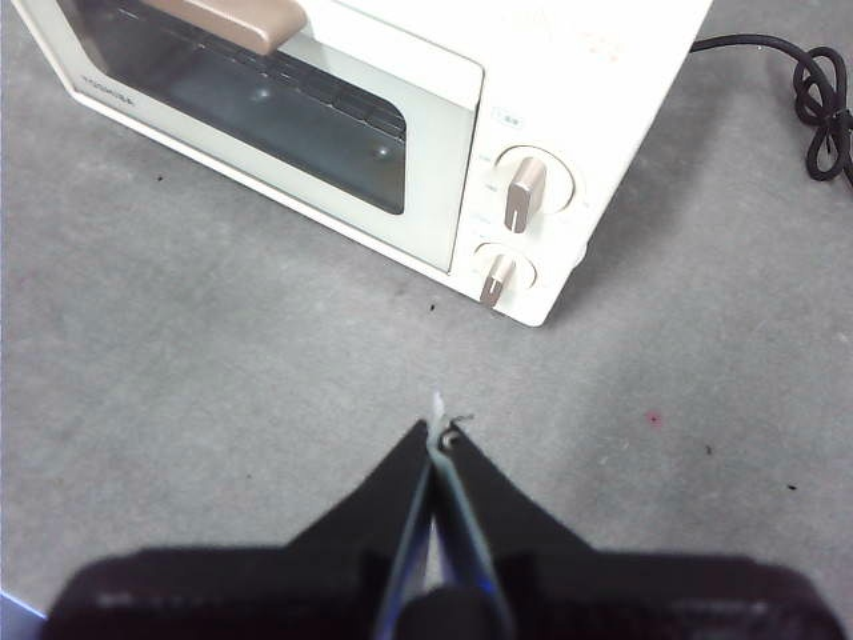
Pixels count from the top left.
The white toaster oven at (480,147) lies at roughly 26 cm from the camera.
